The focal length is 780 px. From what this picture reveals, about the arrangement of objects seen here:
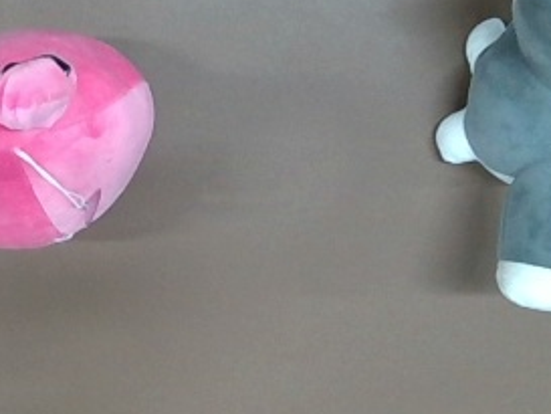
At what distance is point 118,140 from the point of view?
1.648 ft

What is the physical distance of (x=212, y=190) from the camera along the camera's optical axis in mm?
621

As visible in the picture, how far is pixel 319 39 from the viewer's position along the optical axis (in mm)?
604

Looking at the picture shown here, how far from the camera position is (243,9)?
593mm

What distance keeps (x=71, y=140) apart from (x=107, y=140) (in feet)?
0.102

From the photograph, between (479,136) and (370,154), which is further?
(370,154)

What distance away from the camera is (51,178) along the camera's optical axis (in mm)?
468

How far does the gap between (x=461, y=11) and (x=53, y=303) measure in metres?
0.395

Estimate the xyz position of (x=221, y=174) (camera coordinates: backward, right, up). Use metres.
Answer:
(-0.619, -0.044, 0.026)

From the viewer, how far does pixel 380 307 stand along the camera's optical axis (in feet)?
2.151

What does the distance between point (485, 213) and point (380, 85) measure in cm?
13.3

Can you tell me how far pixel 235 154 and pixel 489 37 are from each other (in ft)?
0.678

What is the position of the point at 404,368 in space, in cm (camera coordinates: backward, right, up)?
(-66.9, 10.4, -13.2)

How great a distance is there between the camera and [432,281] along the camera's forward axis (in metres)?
0.655

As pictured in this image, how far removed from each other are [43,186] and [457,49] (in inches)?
13.17

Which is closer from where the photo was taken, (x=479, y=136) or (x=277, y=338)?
(x=479, y=136)

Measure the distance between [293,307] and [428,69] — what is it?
0.216 metres

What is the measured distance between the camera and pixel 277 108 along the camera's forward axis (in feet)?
2.007

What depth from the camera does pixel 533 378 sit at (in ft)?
2.238

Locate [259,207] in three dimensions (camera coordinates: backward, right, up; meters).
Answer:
(-0.627, -0.014, 0.000)
